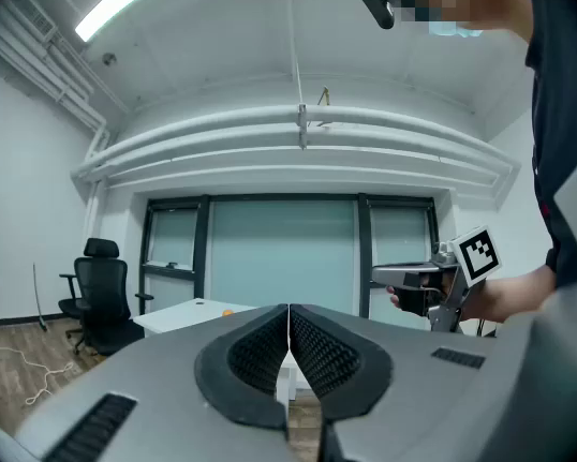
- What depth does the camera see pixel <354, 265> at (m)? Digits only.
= 1.58
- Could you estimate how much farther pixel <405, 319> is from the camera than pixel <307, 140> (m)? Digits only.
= 0.28
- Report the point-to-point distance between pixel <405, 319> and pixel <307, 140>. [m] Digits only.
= 2.04
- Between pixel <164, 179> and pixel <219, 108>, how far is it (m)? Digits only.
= 1.03
